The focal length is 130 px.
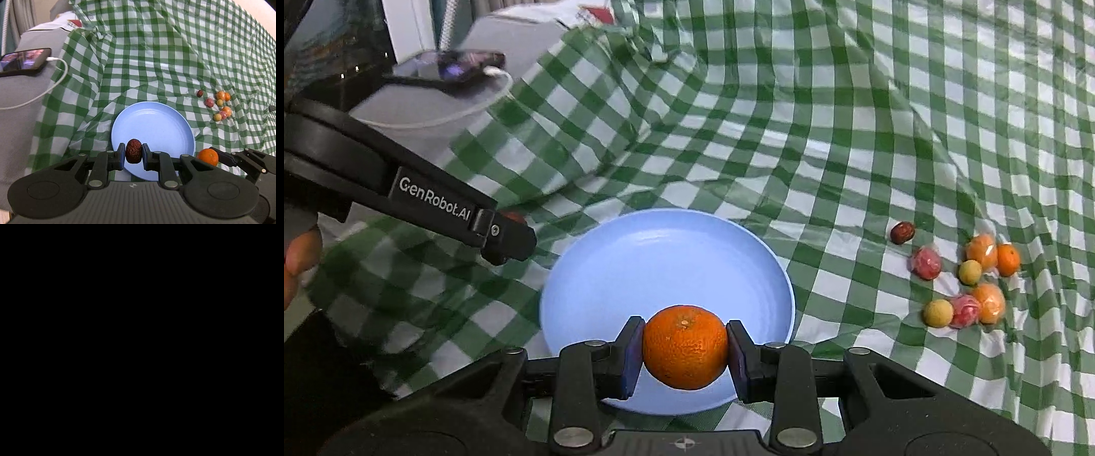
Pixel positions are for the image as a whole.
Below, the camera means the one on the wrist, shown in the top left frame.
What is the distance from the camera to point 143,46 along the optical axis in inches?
18.36

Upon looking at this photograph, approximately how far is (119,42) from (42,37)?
0.322m

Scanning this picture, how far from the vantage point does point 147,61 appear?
0.469m

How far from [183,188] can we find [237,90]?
0.640 metres

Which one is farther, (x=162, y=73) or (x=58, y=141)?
(x=162, y=73)

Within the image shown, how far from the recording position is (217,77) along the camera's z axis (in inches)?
18.72

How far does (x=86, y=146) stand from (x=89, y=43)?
0.302 meters

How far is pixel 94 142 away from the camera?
27.0 centimetres

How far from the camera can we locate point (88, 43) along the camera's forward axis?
33.3cm

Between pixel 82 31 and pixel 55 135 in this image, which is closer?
pixel 55 135

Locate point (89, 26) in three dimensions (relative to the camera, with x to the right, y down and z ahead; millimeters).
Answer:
(-149, -295, 336)

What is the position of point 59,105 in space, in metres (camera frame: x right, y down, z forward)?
(-0.144, -0.018, 0.217)

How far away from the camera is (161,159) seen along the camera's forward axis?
3.50 inches

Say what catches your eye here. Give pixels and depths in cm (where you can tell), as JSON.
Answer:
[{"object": "wrinkled red date", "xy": [133, 153], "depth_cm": 12.7}, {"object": "phone", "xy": [24, 60]}, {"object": "grey cushion", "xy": [20, 112]}, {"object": "white charging cable", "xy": [66, 69]}, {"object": "empty blue plate", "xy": [155, 123], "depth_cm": 31.7}]

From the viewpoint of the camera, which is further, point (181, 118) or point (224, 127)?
point (224, 127)

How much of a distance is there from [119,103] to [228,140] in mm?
359

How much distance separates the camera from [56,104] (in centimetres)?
21.1

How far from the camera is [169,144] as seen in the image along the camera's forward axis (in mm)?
292
